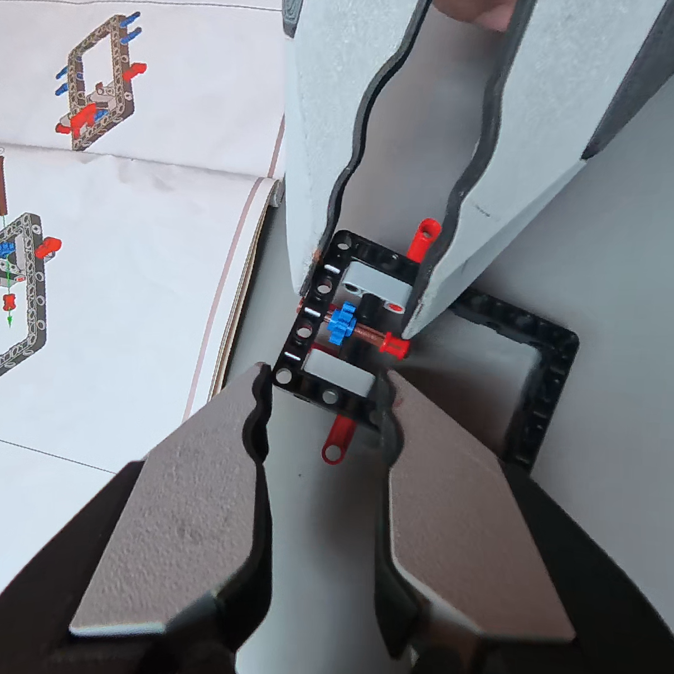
Please report the distance between the lens and the instruction booklet @ (52, 283).
A. 35.6 centimetres
B. 18.6 centimetres
Answer: B.
I want to know how far the point at (202, 459) is from the camera.
A. 40.2 centimetres
B. 9.0 centimetres
C. 19.1 centimetres
Answer: B.
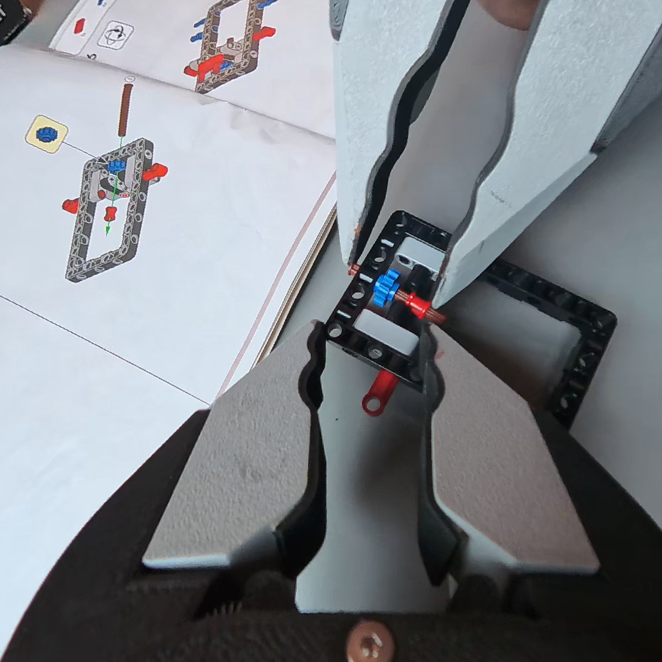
Please report the distance between the lens and the booklet @ (184, 196).
A. 19.6 centimetres
B. 12.9 centimetres
Answer: A.
I want to know how far the point at (5, 162) is from the camera.
A. 12.5 centimetres
B. 21.2 centimetres
C. 61.2 centimetres
D. 36.0 centimetres
Answer: B.
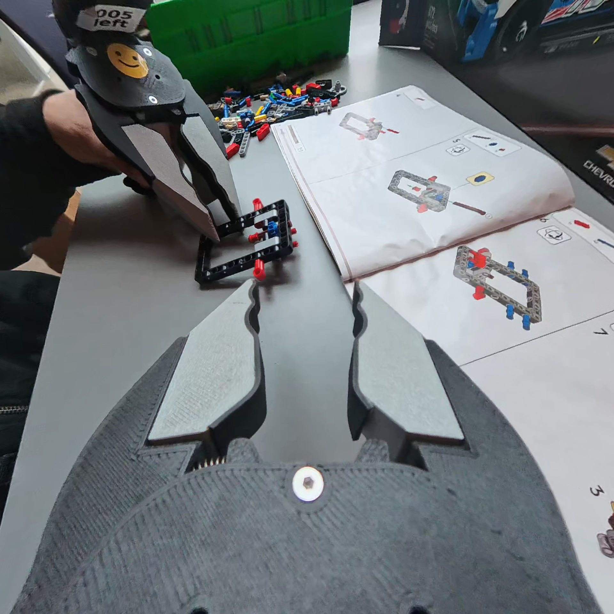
Please report the distance between the lens and the green bin @ (253, 36).
A. 16.6 centimetres
B. 36.3 centimetres
Answer: B.
I want to know how far the point at (536, 277) is from the camera.
A. 17.7 centimetres
B. 12.6 centimetres
Answer: A.
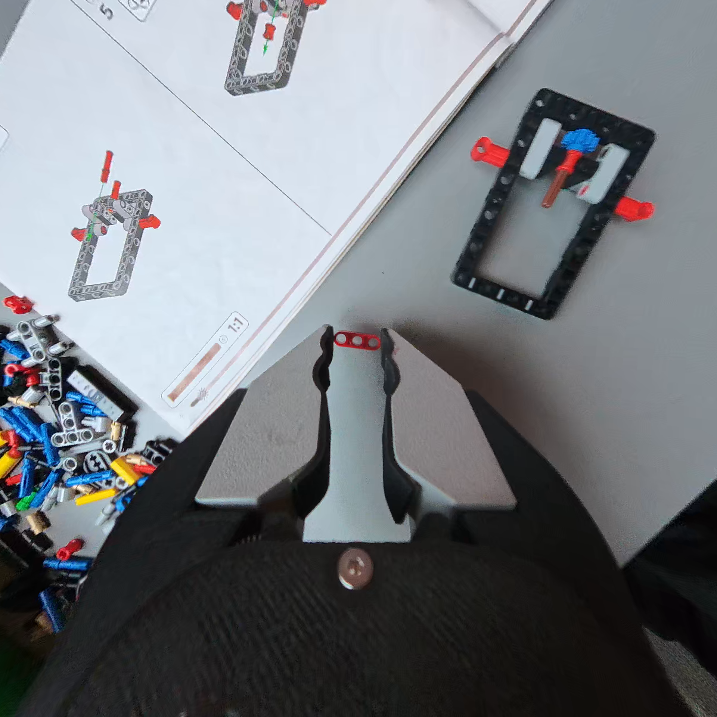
Please report the distance between the lens and the table @ (427, 271).
A. 7.8 centimetres
B. 34.3 centimetres
C. 3.7 centimetres
D. 16.3 centimetres
Answer: D.
I want to know how far the point at (622, 216) is from the camera.
A. 14.4 centimetres
B. 1.7 centimetres
C. 7.0 centimetres
D. 3.4 centimetres
Answer: A.
